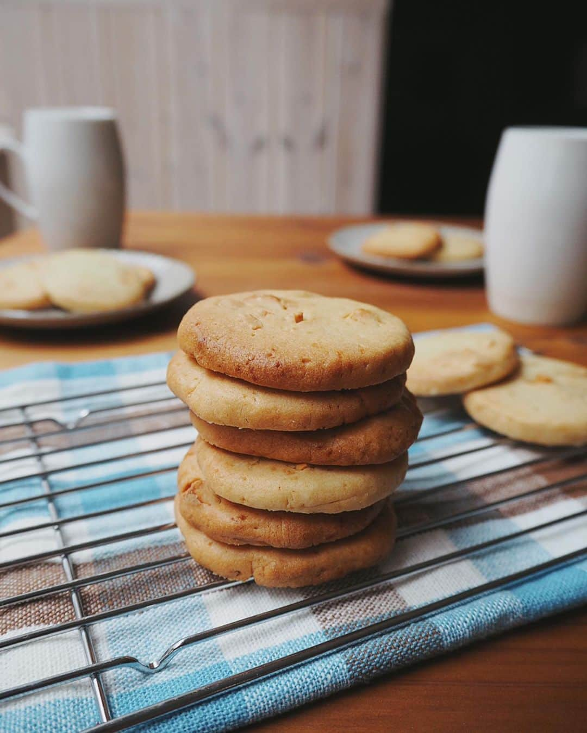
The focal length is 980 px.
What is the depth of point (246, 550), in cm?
49.5
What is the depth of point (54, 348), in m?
0.770
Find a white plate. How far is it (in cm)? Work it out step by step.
Location: (397, 266)
Opposite edges: (328, 244), (482, 262)
Span in the image = sqrt((482 - 328)**2 + (262 - 244)**2) = 155 px
True span ~ 15.0 cm
Depth = focal length * true span / span in the image = 980 * 15.0 / 155 = 94.8 cm
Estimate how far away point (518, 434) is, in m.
0.617
